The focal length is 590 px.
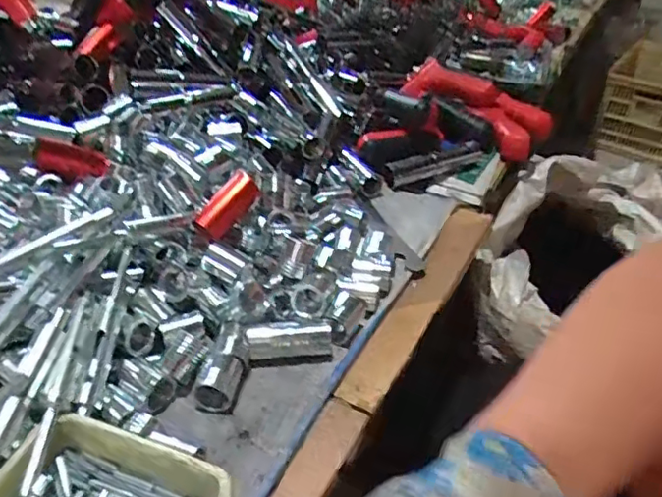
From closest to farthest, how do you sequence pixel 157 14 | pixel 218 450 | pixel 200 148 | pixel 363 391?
pixel 218 450, pixel 363 391, pixel 200 148, pixel 157 14

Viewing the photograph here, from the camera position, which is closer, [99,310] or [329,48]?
[99,310]

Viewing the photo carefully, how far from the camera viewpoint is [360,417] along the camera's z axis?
0.429 metres

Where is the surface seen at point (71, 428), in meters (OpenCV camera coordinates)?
(-0.168, 0.117, 0.380)

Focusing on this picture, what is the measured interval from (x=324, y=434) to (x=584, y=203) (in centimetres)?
56.4

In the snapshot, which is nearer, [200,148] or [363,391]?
[363,391]

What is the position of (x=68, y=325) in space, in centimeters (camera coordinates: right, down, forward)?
(-18.7, 5.5, 41.7)

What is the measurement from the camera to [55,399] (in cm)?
37.6

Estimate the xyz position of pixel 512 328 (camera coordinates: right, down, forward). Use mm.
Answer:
(188, 83, 610)

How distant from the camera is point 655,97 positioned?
1.931 metres

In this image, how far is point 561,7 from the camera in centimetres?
129.3

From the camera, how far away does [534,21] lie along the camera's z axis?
3.927ft

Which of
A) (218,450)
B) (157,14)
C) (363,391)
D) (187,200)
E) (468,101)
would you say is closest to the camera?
(218,450)

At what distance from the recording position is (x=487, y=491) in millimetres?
269

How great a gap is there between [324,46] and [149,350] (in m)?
0.559

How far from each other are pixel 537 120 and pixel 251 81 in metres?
0.382

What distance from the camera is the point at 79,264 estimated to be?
0.451 meters

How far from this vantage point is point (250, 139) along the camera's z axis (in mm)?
663

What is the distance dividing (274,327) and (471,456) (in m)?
0.218

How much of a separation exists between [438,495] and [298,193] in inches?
15.39

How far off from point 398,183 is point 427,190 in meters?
0.043

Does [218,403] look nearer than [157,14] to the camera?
Yes

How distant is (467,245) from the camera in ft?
1.976
